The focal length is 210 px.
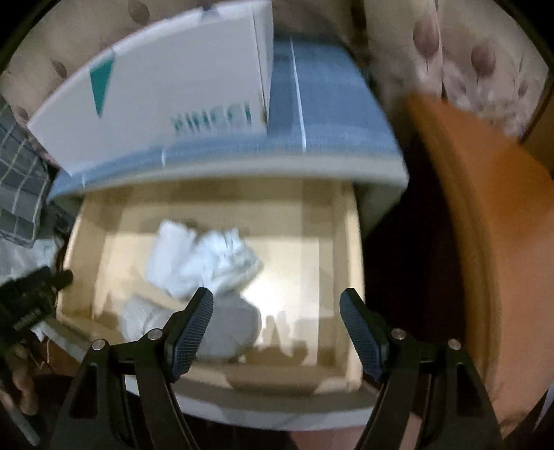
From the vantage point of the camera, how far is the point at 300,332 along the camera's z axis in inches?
9.68

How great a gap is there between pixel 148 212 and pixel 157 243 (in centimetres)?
10.8

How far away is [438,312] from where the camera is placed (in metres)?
0.183

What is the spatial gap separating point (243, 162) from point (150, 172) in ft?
0.303

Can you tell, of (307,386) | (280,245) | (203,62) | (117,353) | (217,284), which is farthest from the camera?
(280,245)

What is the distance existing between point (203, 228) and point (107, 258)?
0.196m

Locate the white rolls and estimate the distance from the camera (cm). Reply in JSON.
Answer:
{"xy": [204, 260], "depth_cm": 23.6}

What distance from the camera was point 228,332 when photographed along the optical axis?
21.9 cm

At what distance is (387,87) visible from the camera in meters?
0.252

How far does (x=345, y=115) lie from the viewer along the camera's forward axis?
18.7 centimetres

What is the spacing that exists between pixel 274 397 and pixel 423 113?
32.0cm

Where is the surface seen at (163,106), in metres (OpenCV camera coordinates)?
(-0.087, -0.100, 0.127)

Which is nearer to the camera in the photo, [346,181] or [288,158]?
[288,158]

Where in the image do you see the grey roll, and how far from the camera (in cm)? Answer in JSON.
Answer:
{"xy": [232, 325], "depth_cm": 22.5}

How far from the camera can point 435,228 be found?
8.39 inches

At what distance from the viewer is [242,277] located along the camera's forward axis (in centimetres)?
24.4

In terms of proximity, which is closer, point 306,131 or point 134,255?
point 306,131

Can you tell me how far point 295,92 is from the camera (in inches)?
8.11

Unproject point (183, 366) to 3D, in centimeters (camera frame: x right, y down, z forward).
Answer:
(-3.6, 5.1, 6.6)
